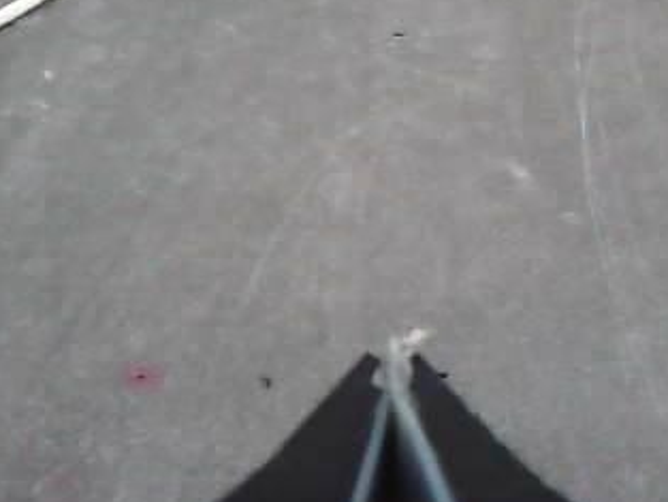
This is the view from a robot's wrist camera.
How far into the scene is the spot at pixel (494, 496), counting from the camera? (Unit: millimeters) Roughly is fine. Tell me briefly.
Roughly 91 mm from the viewpoint.
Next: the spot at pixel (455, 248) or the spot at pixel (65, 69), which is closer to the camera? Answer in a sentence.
The spot at pixel (455, 248) is closest.
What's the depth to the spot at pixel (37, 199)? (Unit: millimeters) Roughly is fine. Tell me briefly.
367 mm, roughly.
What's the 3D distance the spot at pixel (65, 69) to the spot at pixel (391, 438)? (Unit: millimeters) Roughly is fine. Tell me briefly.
Straight line: 379 mm.
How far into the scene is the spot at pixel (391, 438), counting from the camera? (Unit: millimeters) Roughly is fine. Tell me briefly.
About 112 mm from the camera.
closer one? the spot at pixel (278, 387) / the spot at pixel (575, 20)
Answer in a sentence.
It looks like the spot at pixel (278, 387) is nearer.
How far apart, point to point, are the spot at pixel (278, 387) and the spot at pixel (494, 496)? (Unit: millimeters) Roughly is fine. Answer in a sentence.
That's roughly 205 mm.
